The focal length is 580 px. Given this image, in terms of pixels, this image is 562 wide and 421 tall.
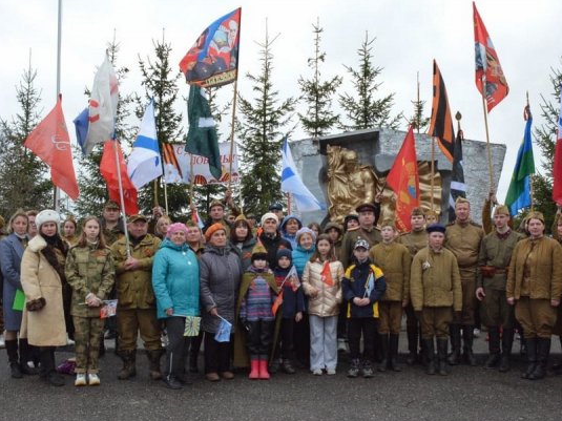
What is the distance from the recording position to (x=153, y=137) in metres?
8.10

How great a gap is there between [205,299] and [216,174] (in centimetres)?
283

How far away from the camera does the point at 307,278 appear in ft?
22.8

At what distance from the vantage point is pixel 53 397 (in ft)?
19.1

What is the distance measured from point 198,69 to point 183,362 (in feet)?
14.6

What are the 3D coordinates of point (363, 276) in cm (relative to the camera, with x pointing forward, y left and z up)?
(686, -99, -79)

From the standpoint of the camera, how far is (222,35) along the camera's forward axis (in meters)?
8.82

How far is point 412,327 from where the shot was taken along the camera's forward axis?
24.4 ft

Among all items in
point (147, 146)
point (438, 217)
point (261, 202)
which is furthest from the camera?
point (261, 202)

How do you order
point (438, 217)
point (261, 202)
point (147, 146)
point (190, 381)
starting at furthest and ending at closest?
1. point (261, 202)
2. point (438, 217)
3. point (147, 146)
4. point (190, 381)

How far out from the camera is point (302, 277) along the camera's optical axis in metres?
7.05

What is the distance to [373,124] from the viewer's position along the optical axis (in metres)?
22.4

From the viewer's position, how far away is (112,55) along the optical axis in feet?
66.4

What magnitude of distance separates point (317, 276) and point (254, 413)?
207 centimetres

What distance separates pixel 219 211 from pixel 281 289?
1.81m

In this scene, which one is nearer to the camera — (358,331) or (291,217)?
(358,331)

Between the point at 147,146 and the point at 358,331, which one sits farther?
the point at 147,146

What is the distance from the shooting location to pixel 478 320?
24.4ft

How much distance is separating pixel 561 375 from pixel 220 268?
13.8 ft

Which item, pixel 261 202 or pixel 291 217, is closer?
pixel 291 217

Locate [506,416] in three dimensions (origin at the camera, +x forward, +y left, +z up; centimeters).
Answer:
(520, -207, -188)

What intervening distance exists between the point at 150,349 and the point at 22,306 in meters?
1.49

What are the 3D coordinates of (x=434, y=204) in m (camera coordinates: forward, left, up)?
(10.61, -2.83, 0.12)
